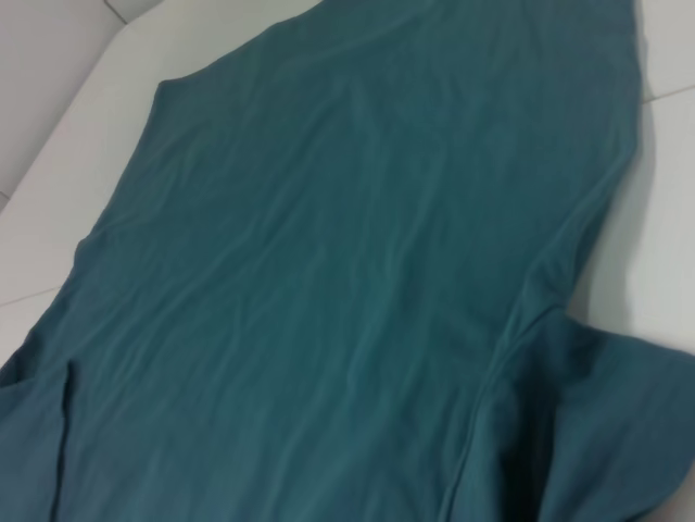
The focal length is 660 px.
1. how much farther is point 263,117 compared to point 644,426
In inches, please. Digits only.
13.8
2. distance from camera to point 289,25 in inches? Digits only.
27.2
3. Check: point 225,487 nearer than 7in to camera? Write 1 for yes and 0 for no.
0
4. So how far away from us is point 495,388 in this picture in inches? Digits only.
11.2
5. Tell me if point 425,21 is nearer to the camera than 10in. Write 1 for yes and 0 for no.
0
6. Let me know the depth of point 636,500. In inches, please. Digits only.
8.9
